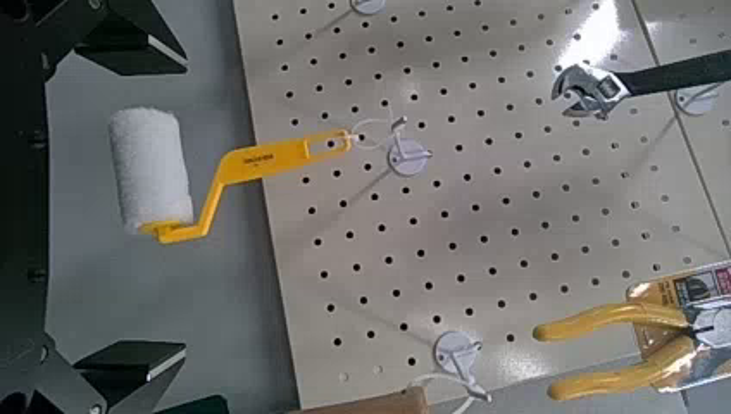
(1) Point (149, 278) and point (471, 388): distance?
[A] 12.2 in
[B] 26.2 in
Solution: A
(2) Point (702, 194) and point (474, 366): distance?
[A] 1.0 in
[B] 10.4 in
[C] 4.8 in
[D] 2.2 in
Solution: B
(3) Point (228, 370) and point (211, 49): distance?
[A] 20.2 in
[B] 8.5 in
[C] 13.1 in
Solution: C
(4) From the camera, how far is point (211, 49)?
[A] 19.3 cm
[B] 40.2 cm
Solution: B
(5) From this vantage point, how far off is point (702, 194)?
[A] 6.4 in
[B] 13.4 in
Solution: B
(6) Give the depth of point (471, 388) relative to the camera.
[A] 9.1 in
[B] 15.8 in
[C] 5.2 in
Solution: A
